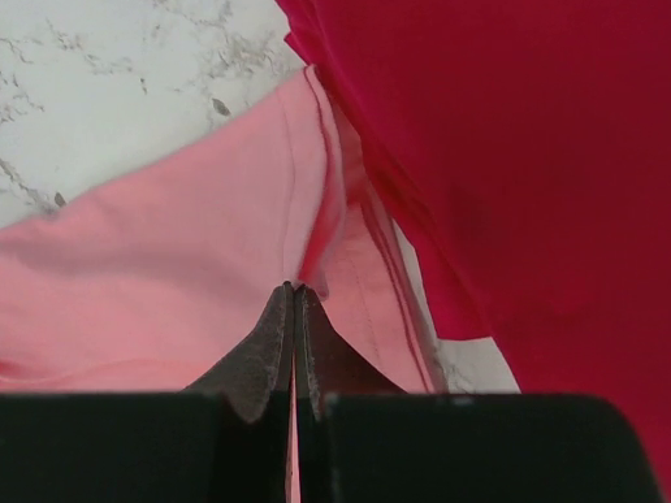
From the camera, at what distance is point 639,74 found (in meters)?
0.146

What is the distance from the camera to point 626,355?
0.149 metres

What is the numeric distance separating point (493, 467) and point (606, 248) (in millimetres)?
135

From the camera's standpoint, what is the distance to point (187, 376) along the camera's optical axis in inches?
10.73

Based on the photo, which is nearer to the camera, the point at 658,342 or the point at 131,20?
the point at 658,342

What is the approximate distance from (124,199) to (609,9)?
23.7 cm

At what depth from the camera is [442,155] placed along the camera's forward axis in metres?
0.159

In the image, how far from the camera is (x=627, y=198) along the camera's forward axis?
0.483 feet

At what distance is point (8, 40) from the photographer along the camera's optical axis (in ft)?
1.037

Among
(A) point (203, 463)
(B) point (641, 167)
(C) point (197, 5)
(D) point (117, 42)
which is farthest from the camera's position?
(D) point (117, 42)

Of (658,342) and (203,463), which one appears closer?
(203,463)

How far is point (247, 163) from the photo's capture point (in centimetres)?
24.7

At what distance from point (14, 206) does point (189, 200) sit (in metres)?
0.146

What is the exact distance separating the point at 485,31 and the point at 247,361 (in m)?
0.124

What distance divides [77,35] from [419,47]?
0.235 metres

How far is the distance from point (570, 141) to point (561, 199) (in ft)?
0.056

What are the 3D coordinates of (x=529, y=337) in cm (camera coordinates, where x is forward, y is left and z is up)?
(15.8, -5.8, -2.6)

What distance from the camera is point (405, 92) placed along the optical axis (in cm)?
16.1

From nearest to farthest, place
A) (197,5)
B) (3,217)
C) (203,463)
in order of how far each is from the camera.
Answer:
(203,463) → (197,5) → (3,217)

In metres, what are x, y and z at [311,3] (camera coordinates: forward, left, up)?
(0.170, 0.008, 0.085)

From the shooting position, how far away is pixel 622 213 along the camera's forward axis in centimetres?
14.8

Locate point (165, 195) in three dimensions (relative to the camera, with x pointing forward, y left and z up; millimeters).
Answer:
(266, 91, 30)

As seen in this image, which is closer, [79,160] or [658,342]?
[658,342]
